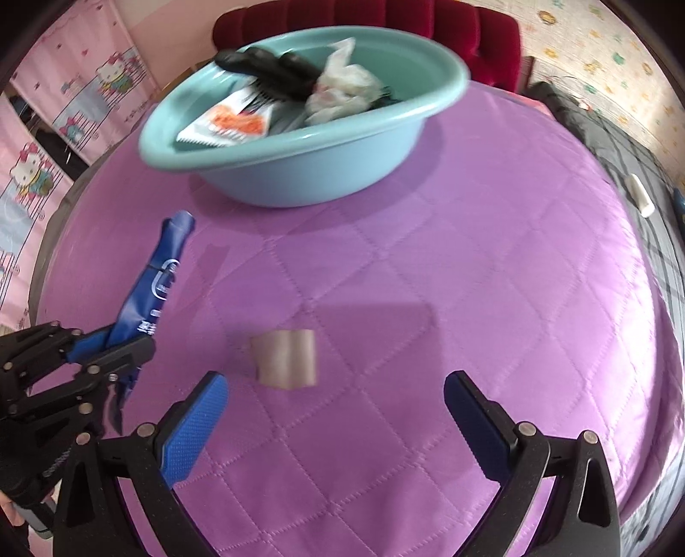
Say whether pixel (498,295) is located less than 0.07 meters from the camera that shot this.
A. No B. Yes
A
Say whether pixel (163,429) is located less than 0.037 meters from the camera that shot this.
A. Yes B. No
B
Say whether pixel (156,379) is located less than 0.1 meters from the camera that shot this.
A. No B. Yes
A
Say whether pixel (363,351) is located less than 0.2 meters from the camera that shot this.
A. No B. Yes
B
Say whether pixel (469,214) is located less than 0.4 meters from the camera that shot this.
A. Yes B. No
A
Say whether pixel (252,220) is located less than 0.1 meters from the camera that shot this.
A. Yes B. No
B
